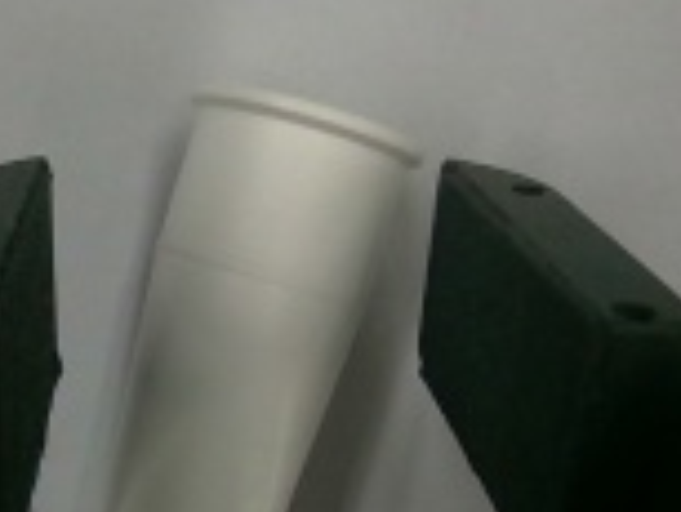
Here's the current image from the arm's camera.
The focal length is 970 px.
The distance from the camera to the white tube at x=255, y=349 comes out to 101 millimeters.
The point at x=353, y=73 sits 125 millimeters from the camera.
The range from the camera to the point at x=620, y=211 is 128 millimeters.
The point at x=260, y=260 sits 98 millimeters from the camera.
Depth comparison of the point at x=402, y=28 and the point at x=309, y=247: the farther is the point at x=402, y=28.
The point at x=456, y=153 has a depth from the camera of 126 millimeters.
